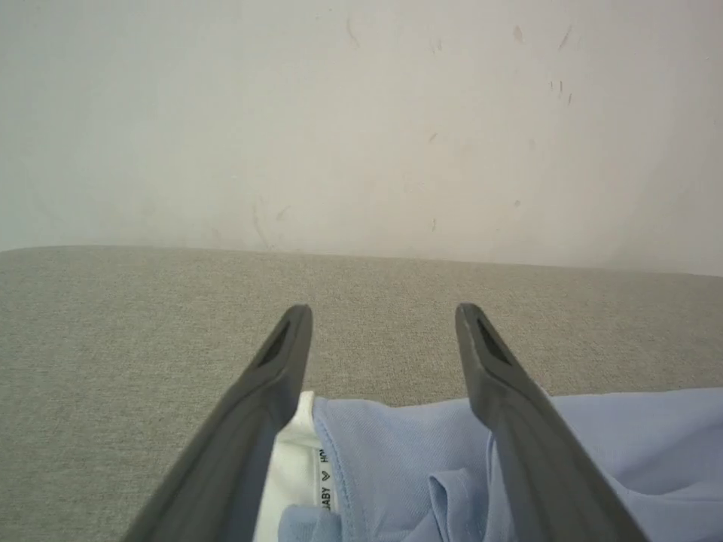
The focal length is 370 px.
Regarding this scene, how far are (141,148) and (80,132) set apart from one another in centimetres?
7.0

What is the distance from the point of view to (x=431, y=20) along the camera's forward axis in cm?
41.1

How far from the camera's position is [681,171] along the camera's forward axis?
20.33 inches

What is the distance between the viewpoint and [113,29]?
413mm

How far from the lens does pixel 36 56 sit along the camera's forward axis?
0.424m

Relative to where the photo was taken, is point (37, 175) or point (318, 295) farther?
point (37, 175)

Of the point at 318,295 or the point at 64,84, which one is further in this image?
the point at 64,84

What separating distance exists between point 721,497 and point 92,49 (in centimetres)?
66.9

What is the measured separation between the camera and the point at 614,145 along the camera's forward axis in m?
0.494

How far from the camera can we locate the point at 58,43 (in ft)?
1.371

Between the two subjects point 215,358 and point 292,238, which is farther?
point 292,238

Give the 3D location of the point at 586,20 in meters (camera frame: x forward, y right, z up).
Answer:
(0.409, 0.271, 0.305)

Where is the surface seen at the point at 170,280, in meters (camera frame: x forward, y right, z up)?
(0.359, -0.176, -0.008)

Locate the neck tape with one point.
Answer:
(321, 482)

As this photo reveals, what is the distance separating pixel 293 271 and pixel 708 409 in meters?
0.351

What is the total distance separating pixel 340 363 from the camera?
26.6 centimetres

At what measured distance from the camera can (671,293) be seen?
1.211 feet

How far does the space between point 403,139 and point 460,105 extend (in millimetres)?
85
